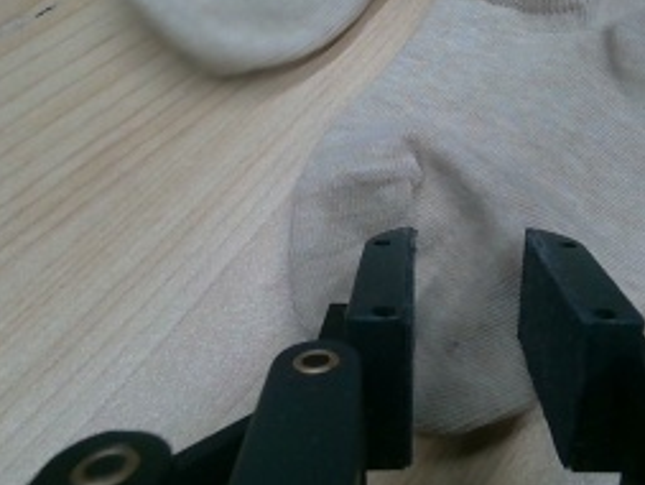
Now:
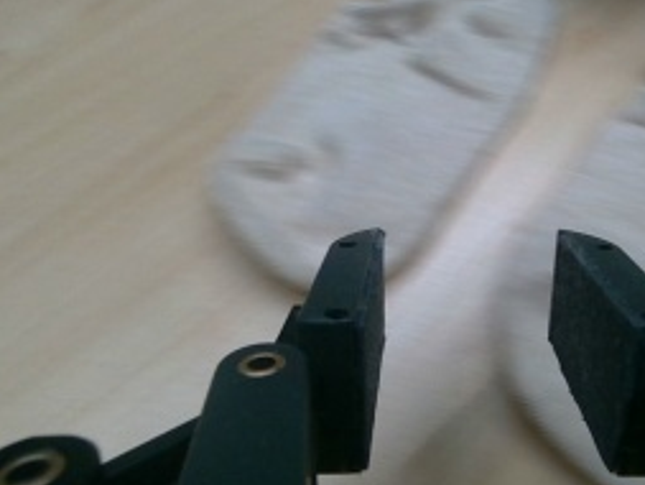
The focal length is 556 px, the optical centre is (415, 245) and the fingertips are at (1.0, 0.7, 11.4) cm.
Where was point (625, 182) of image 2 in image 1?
[463, 65]
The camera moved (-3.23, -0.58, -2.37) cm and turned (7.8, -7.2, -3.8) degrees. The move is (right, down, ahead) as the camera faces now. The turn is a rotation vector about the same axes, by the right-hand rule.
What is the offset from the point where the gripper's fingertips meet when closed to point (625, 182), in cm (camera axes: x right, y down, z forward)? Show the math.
Same point in image 1: (463, 65)
Lens distortion: small
Without the rotation = (463, 65) rotated by (-7.8, 7.2, 3.8) degrees = (541, 149)
Parallax in x = 541 - 625 = -84 px
Pixels from centre = 541 - 415 = 126 px
Depth = (focal length * move right - pixels from centre * move ahead) / parallax = (556 * (-3.23) - 126 * (-2.37)) / (-84) = (-1795.88 - (-298.62)) / (-84) = -1497.26 / (-84) = 17.8 cm
Right of the camera = (x - centre x) * depth / focal length = (625 - 415) * 17.8 / 556 = 6.7 cm
Down from the camera = (y - centre y) * depth / focal length = (182 - 245) * 17.8 / 556 = -2.0 cm
From the fingertips = (right, down, depth) - fingertips = (6.7, -2.0, 17.8) - (1.0, 0.7, 11.4) = (5.7, -2.7, 6.4) cm
If I closed now, would that point be between the fingertips? no
